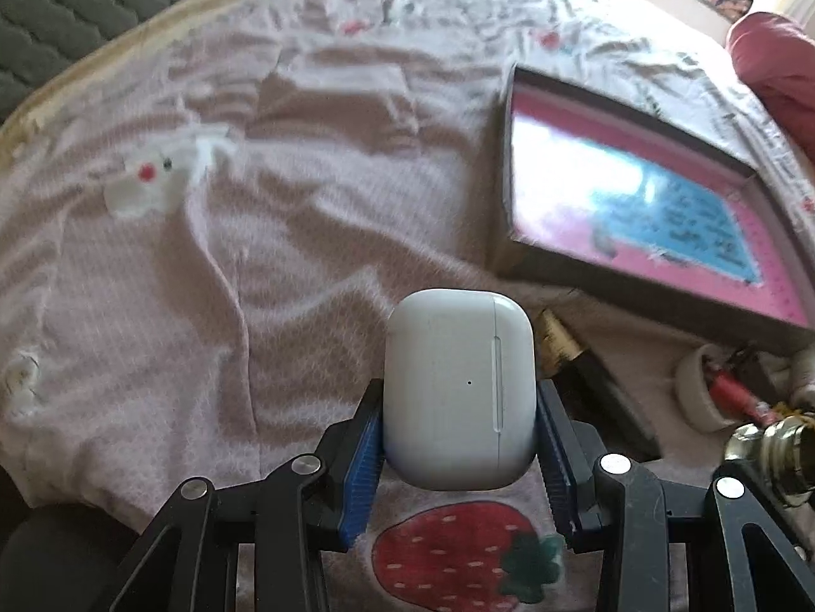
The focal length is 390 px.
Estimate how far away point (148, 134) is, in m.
0.171
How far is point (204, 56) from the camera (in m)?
0.234
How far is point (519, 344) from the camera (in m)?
0.107
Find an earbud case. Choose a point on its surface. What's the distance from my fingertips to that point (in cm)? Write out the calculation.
Where the fingertips would meet: pixel (464, 389), depth ≈ 13.1 cm
Earbud case: pixel (459, 386), depth ≈ 10.0 cm
Forward = object depth − fingertip depth = 10.0 − 13.1 = -3.1 cm
Right of the fingertips ≈ -0.1 cm
Down from the fingertips ≈ -0.9 cm
Distance = √(forward² + right² + down²) = √((-3.1)² + (-0.1)² + (-0.9)²) = 3.2 cm
